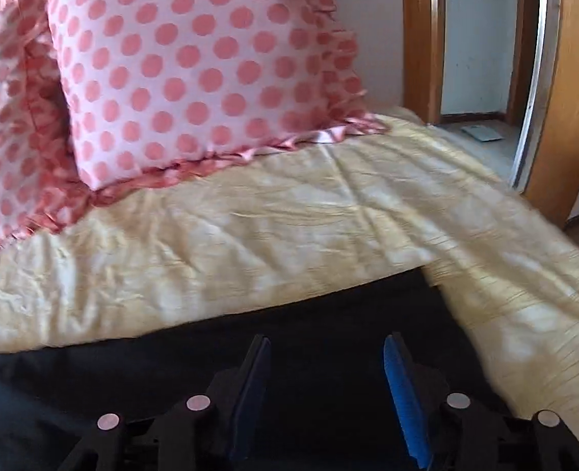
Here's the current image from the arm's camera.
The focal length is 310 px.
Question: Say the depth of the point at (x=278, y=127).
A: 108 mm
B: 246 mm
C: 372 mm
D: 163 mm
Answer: C

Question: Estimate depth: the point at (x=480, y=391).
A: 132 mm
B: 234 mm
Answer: A

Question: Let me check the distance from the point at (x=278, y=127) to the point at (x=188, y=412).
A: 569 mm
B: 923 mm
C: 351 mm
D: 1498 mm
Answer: C

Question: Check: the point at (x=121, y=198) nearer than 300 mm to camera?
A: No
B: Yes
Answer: A

